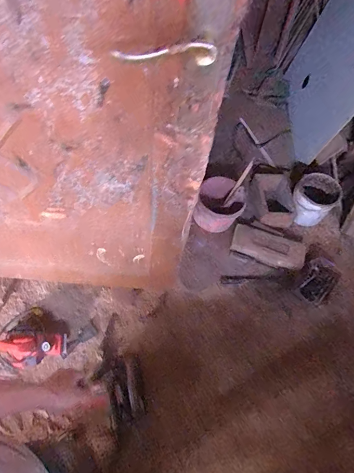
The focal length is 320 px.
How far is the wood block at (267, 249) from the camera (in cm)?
137.9
